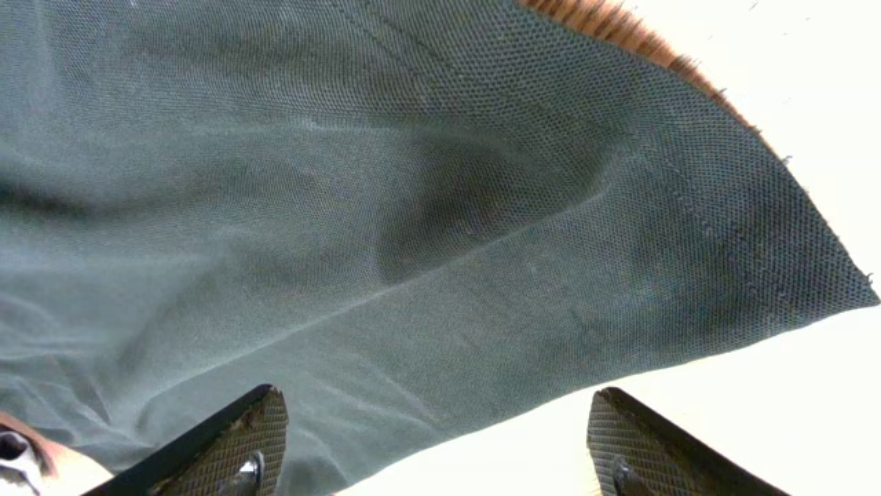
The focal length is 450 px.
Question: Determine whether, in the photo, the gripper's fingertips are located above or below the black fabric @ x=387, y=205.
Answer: below

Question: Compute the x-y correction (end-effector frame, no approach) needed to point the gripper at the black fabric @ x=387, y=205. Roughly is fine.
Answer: 15 mm to the left, then 25 mm up

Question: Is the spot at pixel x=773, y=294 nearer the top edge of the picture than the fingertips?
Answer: yes

